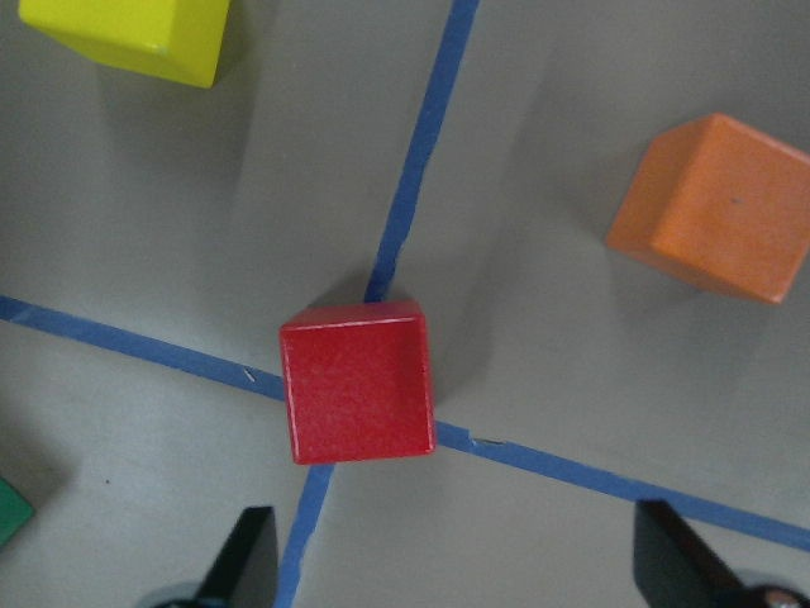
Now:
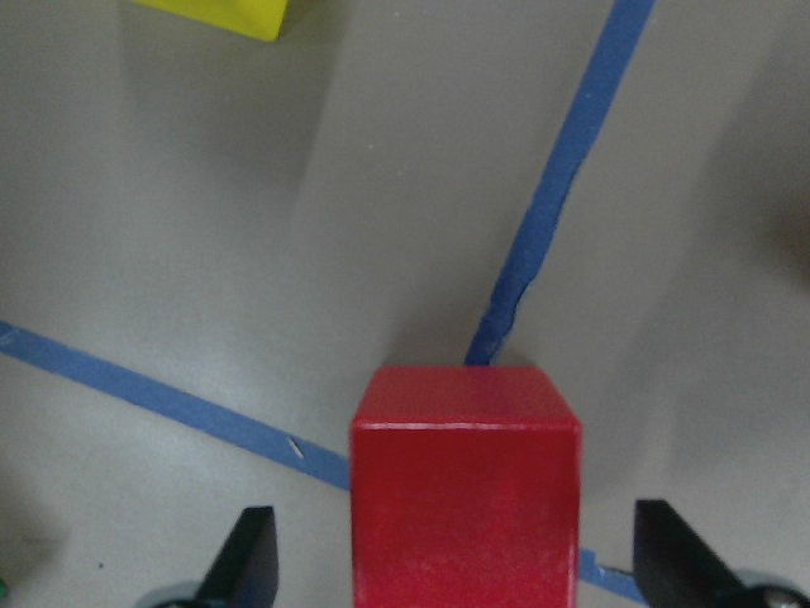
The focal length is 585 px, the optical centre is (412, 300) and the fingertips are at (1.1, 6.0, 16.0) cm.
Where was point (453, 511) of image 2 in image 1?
[351, 379]
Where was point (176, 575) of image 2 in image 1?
[165, 482]
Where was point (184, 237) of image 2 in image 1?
[155, 229]
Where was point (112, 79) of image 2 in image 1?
[94, 120]
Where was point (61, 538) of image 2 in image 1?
[75, 464]
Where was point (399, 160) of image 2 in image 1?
[305, 164]
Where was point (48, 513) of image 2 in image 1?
[65, 446]
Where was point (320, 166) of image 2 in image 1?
[250, 172]
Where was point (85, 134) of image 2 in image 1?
[77, 160]
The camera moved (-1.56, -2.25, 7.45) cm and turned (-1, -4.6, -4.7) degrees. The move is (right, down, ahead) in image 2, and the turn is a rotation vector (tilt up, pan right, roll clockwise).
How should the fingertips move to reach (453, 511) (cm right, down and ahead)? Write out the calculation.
Match in image 1: (351, 379)
Lens distortion: small
Without the rotation = (351, 379) rotated by (1, 4.6, 4.7) degrees = (392, 365)
Parallax in y = 365 - 511 = -146 px
Pixels from centre = 365 - 300 = 65 px
Depth = (focal length * move down - pixels from centre * move ahead) / parallax = (585 * (-2.25) - 65 * 7.45) / (-146) = (-1316.25 - 484.25) / (-146) = -1800.5 / (-146) = 12.3 cm
Right of the camera = (x - centre x) * depth / focal length = (453 - 412) * 12.3 / 585 = 0.9 cm
Down from the camera = (y - centre y) * depth / focal length = (511 - 300) * 12.3 / 585 = 4.4 cm
From the fingertips = (right, down, depth) - fingertips = (0.9, 4.4, 12.3) - (1.1, 6.0, 16.0) = (-0.2, -1.6, -3.7) cm
Would closing now pinch that exact spot? no
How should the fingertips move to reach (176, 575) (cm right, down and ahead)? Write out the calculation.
Match in image 1: (165, 482)
Lens distortion: small
Without the rotation = (165, 482) rotated by (1, 4.6, 4.7) degrees = (207, 447)
Parallax in y = 447 - 575 = -128 px
Pixels from centre = 447 - 300 = 147 px
Depth = (focal length * move down - pixels from centre * move ahead) / parallax = (585 * (-2.25) - 147 * 7.45) / (-128) = (-1316.25 - 1095.15) / (-128) = -2411.4 / (-128) = 18.8 cm
Right of the camera = (x - centre x) * depth / focal length = (176 - 412) * 18.8 / 585 = -7.6 cm
Down from the camera = (y - centre y) * depth / focal length = (575 - 300) * 18.8 / 585 = 8.8 cm
From the fingertips = (right, down, depth) - fingertips = (-7.6, 8.8, 18.8) - (1.1, 6.0, 16.0) = (-8.7, 2.8, 2.8) cm
Would closing now pinch that exact spot? no
